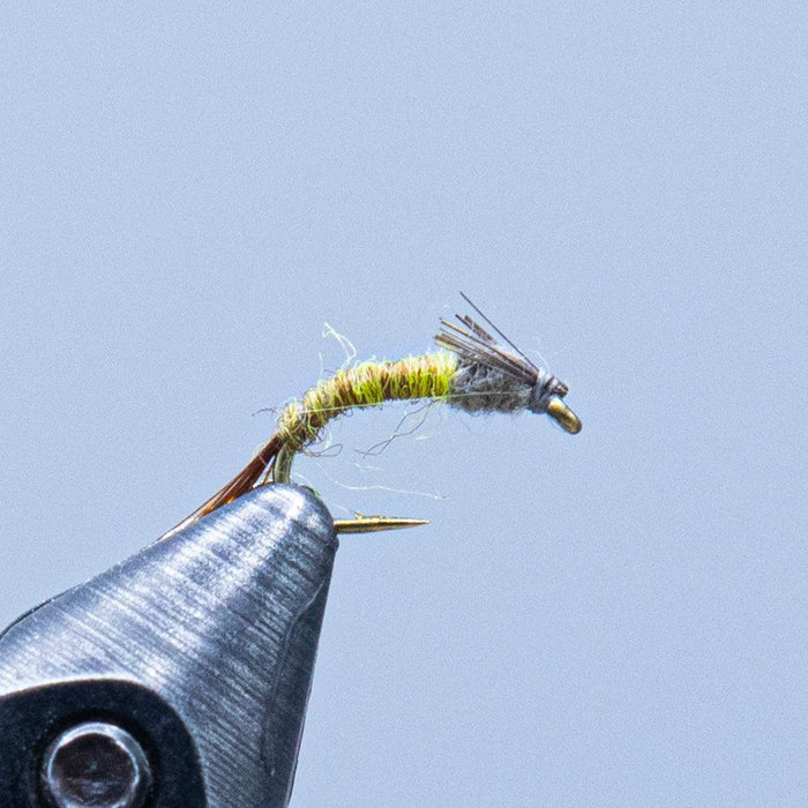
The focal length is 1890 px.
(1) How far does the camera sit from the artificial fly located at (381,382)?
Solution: Depth: 52 mm.
